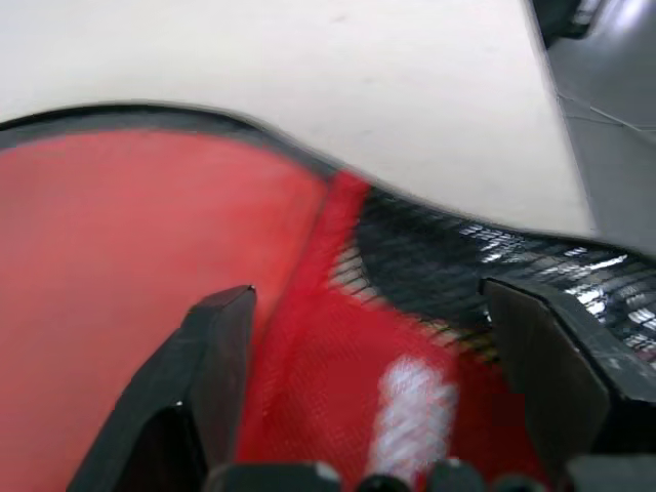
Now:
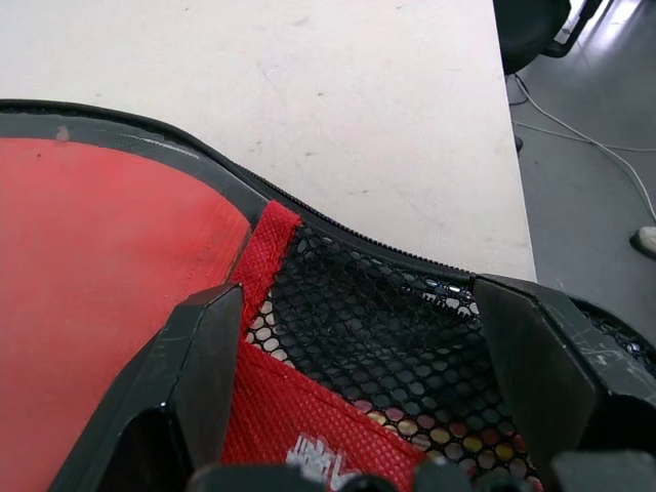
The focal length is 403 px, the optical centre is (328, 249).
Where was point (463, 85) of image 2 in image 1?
[502, 63]
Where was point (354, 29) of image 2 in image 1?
[391, 20]
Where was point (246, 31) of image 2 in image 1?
[292, 30]
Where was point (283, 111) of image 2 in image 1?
[337, 98]
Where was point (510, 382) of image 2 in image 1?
on the gripper
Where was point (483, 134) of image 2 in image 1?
[526, 106]
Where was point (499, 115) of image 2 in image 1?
[540, 87]
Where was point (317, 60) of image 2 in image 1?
[361, 52]
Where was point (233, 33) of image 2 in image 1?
[280, 33]
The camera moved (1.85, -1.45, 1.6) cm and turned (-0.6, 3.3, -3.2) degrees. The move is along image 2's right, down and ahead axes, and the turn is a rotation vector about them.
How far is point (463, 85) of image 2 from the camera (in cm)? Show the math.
Match in image 1: (502, 63)
Lens distortion: small
Without the rotation = (502, 63) rotated by (0.6, -3.3, 3.2) degrees = (486, 71)
Shift in x = 486 - 463 = 23 px
Pixels from centre = 486 - 328 = 158 px
Depth = (focal length * move right - pixels from centre * move ahead) / shift = (403 * 1.85 - 158 * 1.6) / 23 = (745.55 - 252.8) / 23 = 492.75 / 23 = 21.4 cm
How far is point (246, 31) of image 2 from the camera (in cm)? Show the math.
Match in image 1: (292, 30)
Lens distortion: small
Without the rotation = (292, 30) rotated by (0.6, -3.3, 3.2) degrees = (281, 21)
Shift in x = 281 - 246 = 35 px
Pixels from centre = 281 - 328 = -47 px
Depth = (focal length * move right - pixels from centre * move ahead) / shift = (403 * 1.85 - (-47) * 1.6) / 35 = (745.55 - (-75.2)) / 35 = 820.75 / 35 = 23.4 cm
